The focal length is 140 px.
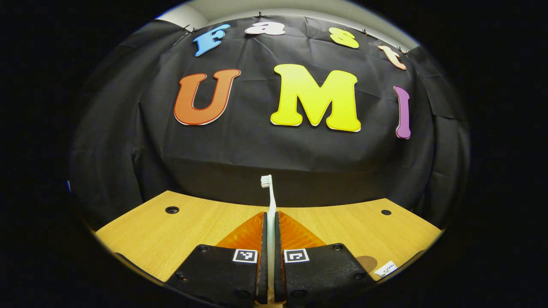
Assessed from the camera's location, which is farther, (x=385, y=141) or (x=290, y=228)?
(x=385, y=141)

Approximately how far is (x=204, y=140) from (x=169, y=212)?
1.013 ft

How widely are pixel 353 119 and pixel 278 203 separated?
0.455 m

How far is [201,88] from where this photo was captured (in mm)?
440

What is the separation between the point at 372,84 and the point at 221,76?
0.690 m

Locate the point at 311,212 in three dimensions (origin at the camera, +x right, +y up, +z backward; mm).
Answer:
(133, -211, -418)

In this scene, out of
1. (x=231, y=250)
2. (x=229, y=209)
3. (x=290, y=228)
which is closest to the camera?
(x=231, y=250)

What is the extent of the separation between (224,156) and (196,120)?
0.201m

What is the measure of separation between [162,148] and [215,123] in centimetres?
26.5

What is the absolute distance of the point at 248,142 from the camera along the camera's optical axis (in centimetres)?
44.0

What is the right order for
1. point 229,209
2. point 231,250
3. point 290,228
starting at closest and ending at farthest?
point 231,250 → point 290,228 → point 229,209

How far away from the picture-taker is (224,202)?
43.8cm

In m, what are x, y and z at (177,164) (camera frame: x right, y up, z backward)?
(-0.365, -0.028, -0.435)

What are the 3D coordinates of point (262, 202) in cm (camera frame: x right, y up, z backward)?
(-3.6, -18.0, -45.9)

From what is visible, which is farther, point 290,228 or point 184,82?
point 184,82

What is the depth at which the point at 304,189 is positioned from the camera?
45.8 centimetres

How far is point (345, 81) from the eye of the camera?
42.4 centimetres

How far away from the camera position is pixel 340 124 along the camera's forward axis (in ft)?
1.450

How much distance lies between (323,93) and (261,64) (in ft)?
0.928

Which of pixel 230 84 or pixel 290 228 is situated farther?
pixel 230 84

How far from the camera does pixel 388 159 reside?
429 mm

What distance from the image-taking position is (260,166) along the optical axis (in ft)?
1.434

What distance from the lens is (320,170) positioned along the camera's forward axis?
0.454 metres
